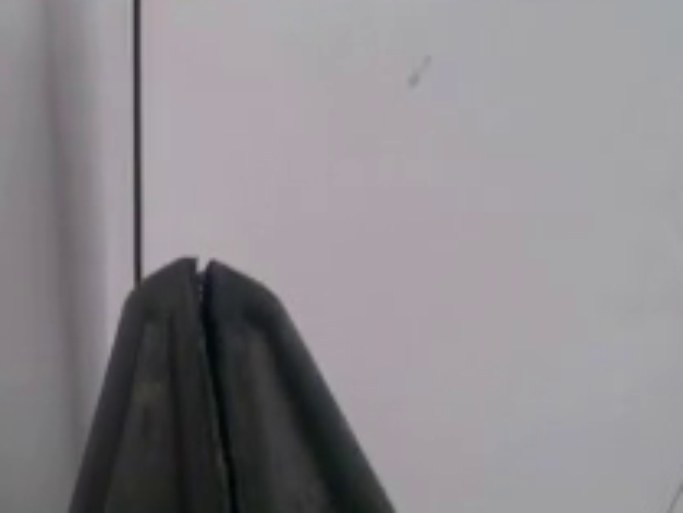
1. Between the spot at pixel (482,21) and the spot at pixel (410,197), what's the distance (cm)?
5.9 centimeters
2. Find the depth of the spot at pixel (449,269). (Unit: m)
0.361 meters
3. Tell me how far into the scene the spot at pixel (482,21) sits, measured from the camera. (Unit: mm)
306 millimeters
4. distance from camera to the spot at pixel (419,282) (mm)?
362 millimeters
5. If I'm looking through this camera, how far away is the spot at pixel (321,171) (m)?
0.326 meters
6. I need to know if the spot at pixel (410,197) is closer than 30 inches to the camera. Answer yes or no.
yes
